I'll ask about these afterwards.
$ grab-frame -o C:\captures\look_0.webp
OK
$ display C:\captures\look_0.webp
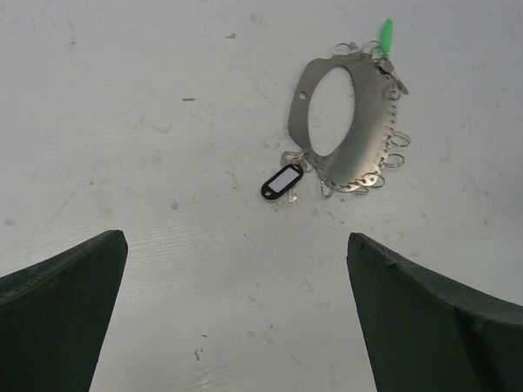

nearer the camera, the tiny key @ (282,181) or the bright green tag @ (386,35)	tiny key
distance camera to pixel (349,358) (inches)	14
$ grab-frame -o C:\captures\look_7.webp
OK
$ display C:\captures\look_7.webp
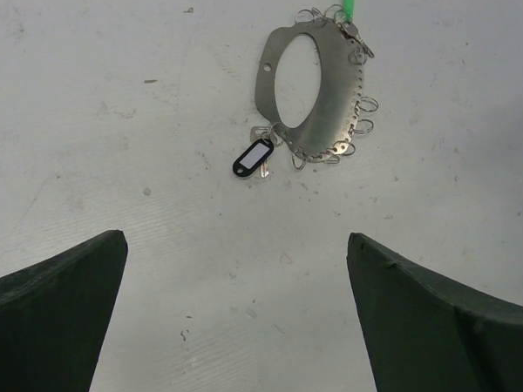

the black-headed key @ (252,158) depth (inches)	15
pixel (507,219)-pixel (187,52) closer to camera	pixel (187,52)
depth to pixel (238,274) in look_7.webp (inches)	14
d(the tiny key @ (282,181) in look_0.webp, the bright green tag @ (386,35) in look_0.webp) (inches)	9
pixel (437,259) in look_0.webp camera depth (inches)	16
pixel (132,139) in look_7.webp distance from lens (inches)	14
